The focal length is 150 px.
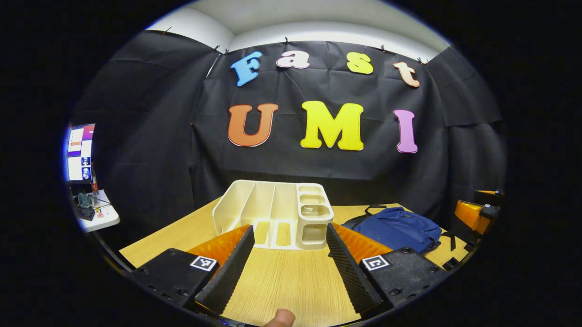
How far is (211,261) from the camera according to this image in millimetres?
61

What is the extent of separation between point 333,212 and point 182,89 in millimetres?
1188

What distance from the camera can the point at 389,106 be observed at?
657 mm

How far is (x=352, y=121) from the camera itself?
71.0 cm

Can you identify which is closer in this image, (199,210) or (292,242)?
(292,242)

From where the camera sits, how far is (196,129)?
29.71 inches

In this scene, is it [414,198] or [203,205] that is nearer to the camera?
[414,198]

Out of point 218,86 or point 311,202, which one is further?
point 218,86

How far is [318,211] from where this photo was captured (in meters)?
0.407

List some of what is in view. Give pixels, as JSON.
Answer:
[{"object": "table", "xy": [291, 279]}]

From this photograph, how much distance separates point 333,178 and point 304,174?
0.515 ft

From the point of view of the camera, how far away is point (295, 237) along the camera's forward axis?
43.3cm

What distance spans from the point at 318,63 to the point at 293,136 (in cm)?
58.3

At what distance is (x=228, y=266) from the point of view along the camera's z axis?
0.067 metres

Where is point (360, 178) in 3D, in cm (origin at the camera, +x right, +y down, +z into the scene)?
(37.1, 9.1, 71.6)

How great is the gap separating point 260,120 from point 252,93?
0.209 m

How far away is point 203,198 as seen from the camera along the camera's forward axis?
0.815 metres

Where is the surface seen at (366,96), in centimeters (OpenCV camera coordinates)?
(43.4, -44.2, 68.5)
